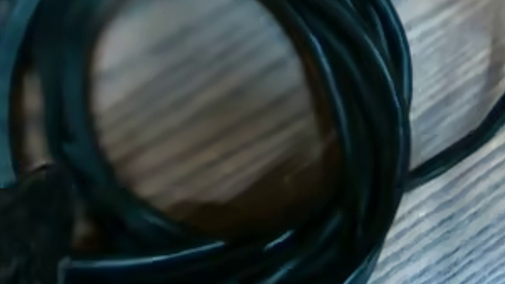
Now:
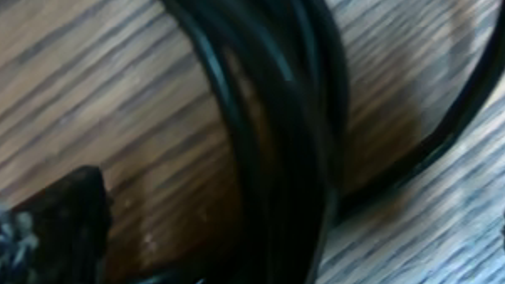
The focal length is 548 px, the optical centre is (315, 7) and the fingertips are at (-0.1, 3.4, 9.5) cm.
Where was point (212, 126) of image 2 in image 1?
[302, 114]
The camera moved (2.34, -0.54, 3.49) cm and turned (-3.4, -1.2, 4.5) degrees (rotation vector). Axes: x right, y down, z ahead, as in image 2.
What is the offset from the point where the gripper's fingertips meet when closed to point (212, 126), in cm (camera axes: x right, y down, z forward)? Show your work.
Same point in image 1: (302, 114)
Lens distortion: small
Corrected for the turn = (302, 114) rotated by (3.4, 1.2, -4.5) degrees = (321, 81)
Parallax in x = 321 - 212 = 109 px
Pixels from centre = 321 - 315 = 6 px
Depth = (focal length * move right - pixels from centre * move ahead) / parallax = (548 * 2.34 - 6 * 3.49) / 109 = (1282.32 - 20.94) / 109 = 1261.38 / 109 = 11.6 cm
Right of the camera = (x - centre x) * depth / focal length = (212 - 315) * 11.6 / 548 = -2.2 cm
Down from the camera = (y - centre y) * depth / focal length = (126 - 7) * 11.6 / 548 = 2.5 cm
Offset = (right, down, depth) - fingertips = (-2.2, 2.5, 11.6) - (-0.1, 3.4, 9.5) = (-2.1, -0.9, 2.1) cm
Is that point where the fingertips would close? no
